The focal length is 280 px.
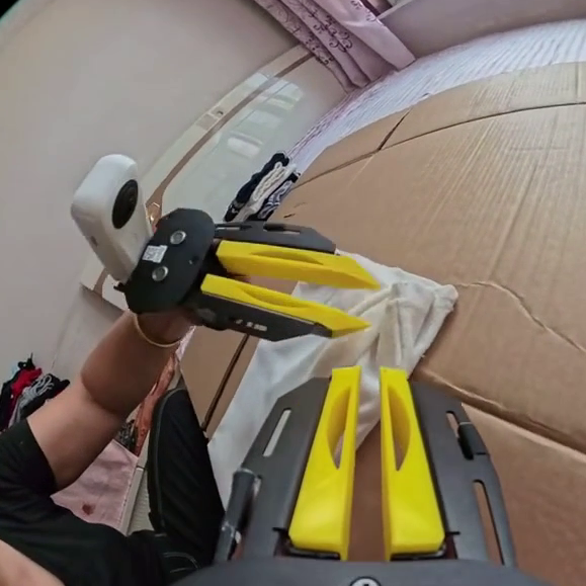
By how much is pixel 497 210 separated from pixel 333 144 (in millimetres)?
1905

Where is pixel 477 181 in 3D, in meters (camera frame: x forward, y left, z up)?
(0.582, -0.414, 0.297)

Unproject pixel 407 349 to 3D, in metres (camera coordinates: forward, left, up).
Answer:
(0.415, -0.178, -0.084)

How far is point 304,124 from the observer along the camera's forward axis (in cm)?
335.9

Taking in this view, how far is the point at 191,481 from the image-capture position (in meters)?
1.190

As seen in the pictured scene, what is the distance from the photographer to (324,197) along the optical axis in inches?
54.64

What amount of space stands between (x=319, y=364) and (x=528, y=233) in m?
0.458

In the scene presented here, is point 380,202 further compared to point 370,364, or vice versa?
point 380,202

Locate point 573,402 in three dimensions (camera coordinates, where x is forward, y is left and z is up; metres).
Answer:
(0.196, -0.310, -0.103)

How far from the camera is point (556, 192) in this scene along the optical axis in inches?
15.04

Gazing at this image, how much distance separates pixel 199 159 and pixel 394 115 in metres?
2.193

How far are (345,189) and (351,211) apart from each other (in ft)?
0.843

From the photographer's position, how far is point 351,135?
1.892 meters

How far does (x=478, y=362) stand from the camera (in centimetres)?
33.1

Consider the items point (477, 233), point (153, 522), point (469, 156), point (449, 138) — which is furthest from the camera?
point (153, 522)

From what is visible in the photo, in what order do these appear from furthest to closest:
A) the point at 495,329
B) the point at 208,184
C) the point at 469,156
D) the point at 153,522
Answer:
1. the point at 208,184
2. the point at 153,522
3. the point at 469,156
4. the point at 495,329

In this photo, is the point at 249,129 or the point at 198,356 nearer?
the point at 198,356

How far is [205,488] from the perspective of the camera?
118.8 cm

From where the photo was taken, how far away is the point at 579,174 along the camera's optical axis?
1.171 feet

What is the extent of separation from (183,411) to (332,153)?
6.002ft

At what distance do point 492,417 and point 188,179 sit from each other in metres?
3.315

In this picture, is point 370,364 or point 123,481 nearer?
point 370,364

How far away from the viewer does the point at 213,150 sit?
3.043 meters
